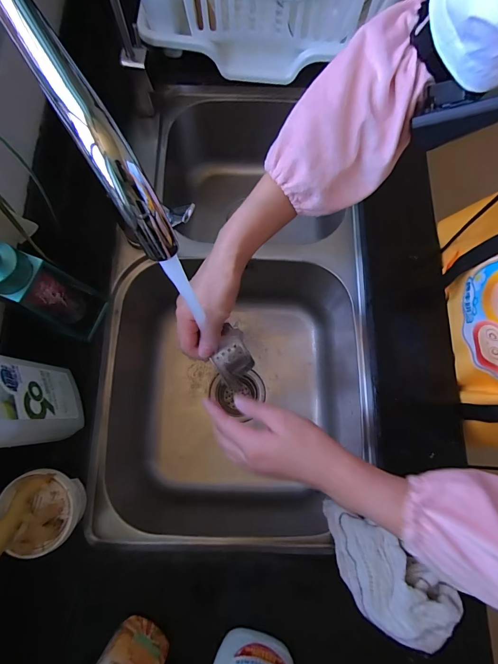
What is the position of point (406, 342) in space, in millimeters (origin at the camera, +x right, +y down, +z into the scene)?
(237, 16, 508)

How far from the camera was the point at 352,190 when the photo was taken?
0.314 metres

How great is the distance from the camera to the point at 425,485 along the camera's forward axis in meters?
0.270

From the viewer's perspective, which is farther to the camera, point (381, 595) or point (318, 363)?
point (318, 363)

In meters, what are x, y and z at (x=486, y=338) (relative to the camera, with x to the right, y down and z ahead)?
(0.267, 0.007, 0.379)

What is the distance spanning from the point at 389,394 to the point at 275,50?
58.9 centimetres

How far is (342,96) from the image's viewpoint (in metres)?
0.271

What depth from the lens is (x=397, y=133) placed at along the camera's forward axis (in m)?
0.279

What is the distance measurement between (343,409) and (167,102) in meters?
0.664

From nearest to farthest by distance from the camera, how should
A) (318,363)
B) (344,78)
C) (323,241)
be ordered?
(344,78), (323,241), (318,363)

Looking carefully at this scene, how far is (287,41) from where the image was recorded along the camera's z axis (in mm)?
534

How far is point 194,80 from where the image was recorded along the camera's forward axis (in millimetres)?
587

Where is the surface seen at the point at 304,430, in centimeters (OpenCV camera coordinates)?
(5.0, 8.8, 29.9)

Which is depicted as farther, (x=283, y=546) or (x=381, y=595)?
(x=283, y=546)

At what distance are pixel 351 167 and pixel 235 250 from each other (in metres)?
0.127

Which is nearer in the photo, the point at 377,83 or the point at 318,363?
the point at 377,83

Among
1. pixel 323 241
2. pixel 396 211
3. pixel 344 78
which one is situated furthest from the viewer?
pixel 323 241

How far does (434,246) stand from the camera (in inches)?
19.46

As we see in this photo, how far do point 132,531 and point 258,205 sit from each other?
1.433 ft

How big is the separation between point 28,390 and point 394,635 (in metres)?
0.474

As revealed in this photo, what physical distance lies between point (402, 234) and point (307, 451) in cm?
36.6

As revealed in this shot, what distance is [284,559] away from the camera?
41.6 centimetres

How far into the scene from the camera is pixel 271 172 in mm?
312
